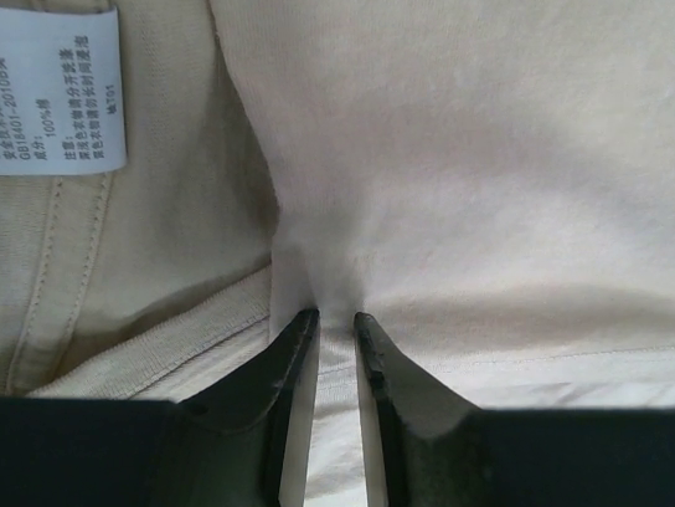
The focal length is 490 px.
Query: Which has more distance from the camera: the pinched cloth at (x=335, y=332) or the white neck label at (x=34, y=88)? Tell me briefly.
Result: The pinched cloth sits farther back.
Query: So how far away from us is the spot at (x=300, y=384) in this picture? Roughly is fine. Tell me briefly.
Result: Roughly 9 centimetres.
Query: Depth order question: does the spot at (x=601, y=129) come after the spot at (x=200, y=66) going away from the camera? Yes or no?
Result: Yes
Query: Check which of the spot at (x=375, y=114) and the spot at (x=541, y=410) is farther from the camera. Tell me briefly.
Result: The spot at (x=375, y=114) lies farther out.
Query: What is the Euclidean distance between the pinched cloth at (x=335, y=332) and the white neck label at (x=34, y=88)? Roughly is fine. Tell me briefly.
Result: Close to 10 centimetres.
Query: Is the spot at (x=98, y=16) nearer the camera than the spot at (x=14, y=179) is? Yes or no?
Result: Yes
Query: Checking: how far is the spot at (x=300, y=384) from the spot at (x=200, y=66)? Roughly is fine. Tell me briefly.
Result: Close to 6 centimetres.
